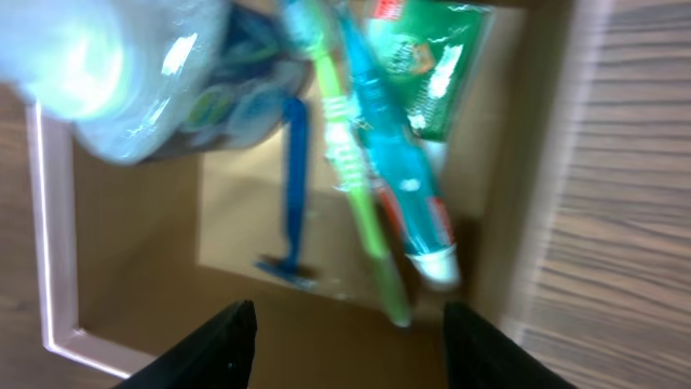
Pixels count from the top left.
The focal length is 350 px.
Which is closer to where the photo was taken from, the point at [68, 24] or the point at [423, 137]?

The point at [68, 24].

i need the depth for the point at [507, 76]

7.1 inches.

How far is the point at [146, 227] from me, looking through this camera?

7.8 inches.

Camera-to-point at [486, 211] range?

7.4 inches.

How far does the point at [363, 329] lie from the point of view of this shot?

7.6 inches.

